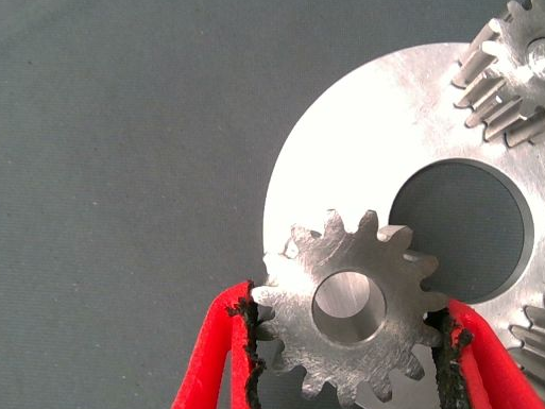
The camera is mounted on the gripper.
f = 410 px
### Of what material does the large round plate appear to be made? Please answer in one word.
Metal

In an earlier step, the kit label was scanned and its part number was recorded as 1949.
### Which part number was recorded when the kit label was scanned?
Part number 1949

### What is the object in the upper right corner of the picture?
It is a silver-coloured toothed gear.

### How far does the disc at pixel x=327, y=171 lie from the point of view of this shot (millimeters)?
about 144 mm

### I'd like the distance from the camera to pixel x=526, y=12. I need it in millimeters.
about 117 mm

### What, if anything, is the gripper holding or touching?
A metal gear

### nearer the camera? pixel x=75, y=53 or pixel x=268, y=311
pixel x=268, y=311

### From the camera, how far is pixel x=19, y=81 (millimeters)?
about 163 mm

